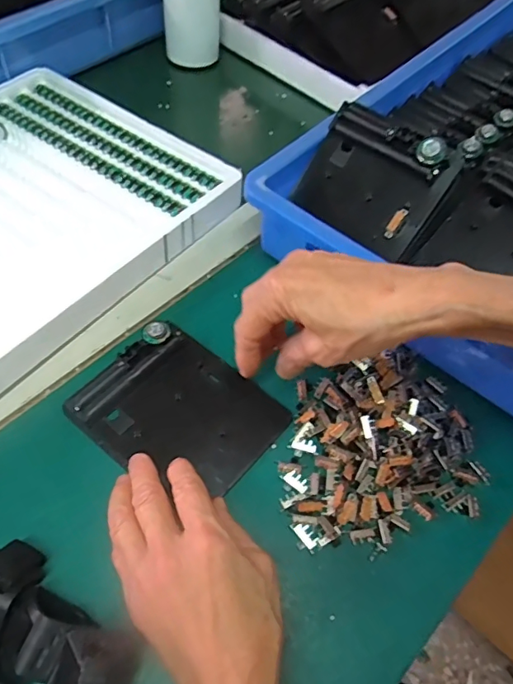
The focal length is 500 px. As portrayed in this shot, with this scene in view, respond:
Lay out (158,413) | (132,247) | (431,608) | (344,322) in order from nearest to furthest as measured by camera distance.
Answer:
(344,322) < (431,608) < (158,413) < (132,247)

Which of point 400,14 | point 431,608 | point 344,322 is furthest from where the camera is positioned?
point 400,14

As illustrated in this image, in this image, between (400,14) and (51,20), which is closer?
(51,20)

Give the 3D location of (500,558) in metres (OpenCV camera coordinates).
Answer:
(0.491, 0.438, 0.987)

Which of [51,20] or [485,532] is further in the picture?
[51,20]

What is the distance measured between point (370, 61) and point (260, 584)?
59.2 cm

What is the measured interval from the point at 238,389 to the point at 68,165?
287 mm

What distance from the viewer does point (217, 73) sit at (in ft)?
2.278

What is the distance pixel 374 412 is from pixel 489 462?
0.087m

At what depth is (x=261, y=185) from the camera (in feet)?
1.335

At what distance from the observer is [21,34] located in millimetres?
554

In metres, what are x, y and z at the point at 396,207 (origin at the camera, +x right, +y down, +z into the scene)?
(0.111, -0.105, 0.415)

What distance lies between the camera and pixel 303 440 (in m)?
0.351

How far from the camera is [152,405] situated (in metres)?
0.362

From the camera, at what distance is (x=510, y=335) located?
26.0cm

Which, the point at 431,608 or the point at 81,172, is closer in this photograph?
the point at 431,608

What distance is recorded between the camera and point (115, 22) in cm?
62.2

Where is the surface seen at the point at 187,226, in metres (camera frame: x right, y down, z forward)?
(-0.059, -0.097, 0.442)

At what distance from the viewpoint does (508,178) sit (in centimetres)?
44.0

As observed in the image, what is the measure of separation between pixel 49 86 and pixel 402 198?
40.5cm

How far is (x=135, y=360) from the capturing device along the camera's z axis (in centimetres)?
37.6

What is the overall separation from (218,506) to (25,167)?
1.255 feet

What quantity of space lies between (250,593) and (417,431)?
6.74 inches
